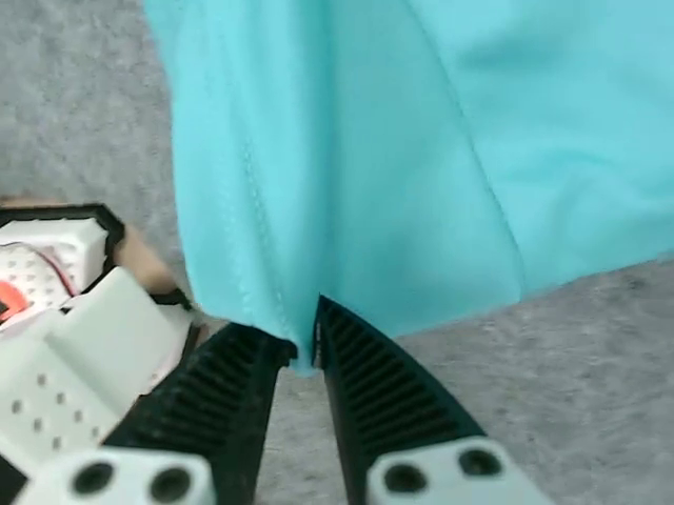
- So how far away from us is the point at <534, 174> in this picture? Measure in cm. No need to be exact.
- Approx. 16 cm.
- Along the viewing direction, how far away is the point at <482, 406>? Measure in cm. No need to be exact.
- Approx. 23 cm.
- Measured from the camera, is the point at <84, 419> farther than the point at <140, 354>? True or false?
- False.
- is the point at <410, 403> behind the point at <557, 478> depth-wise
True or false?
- False.
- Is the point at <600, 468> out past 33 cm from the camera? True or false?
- False.
